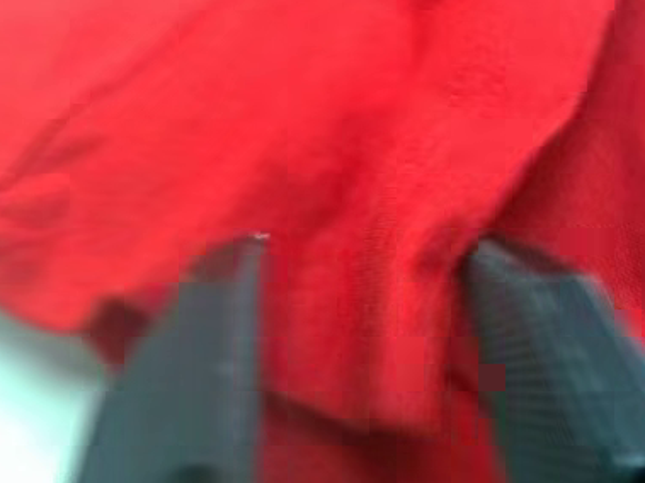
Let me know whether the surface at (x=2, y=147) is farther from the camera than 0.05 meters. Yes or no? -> yes
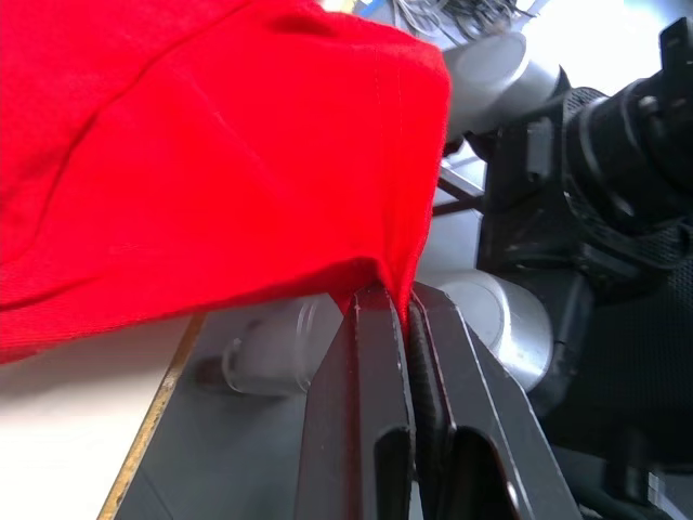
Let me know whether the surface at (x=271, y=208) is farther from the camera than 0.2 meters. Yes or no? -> no
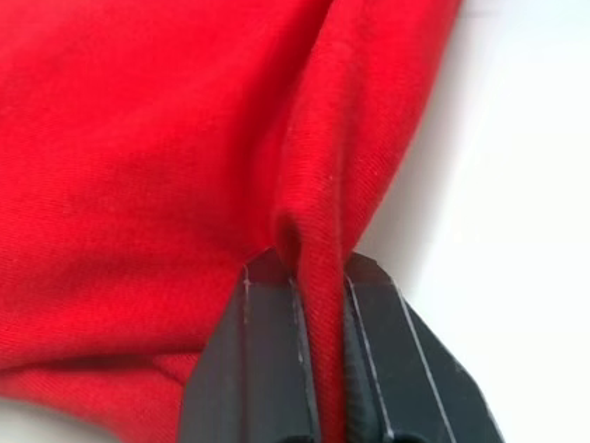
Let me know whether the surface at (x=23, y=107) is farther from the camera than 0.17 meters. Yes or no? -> no
